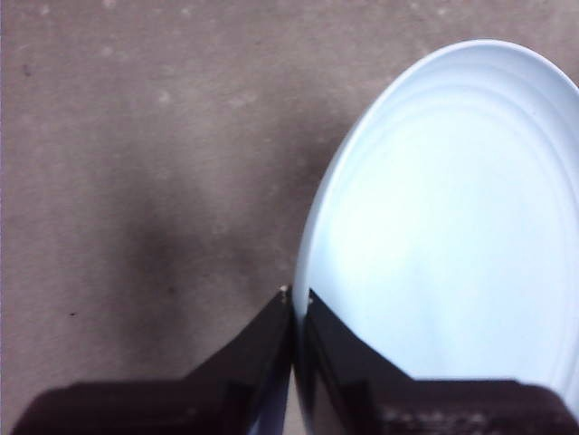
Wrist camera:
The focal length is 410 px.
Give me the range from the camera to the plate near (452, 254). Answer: approximately 18.1 centimetres
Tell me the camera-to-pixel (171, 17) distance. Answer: approximately 46.8 centimetres
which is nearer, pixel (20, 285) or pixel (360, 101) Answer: pixel (20, 285)
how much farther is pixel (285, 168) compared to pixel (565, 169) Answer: approximately 19.3 centimetres
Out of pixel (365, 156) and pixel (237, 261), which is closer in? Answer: pixel (365, 156)
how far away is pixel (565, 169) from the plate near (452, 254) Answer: approximately 8.3 centimetres
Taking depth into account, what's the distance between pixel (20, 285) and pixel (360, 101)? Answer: approximately 36.7 centimetres
